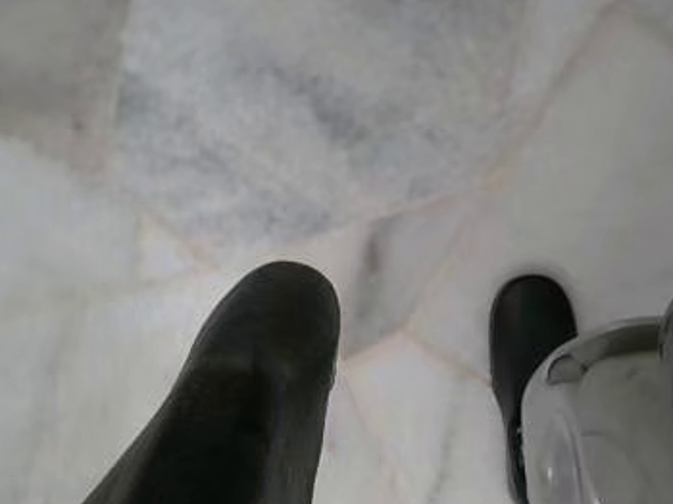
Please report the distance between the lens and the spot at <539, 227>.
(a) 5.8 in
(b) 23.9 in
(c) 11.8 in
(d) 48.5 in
b
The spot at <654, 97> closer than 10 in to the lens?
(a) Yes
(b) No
b
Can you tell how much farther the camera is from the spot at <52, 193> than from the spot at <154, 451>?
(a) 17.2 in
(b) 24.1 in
b
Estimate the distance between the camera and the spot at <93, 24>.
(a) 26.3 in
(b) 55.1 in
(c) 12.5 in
a
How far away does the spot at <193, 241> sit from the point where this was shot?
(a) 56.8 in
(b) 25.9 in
b
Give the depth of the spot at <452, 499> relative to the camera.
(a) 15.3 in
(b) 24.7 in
b
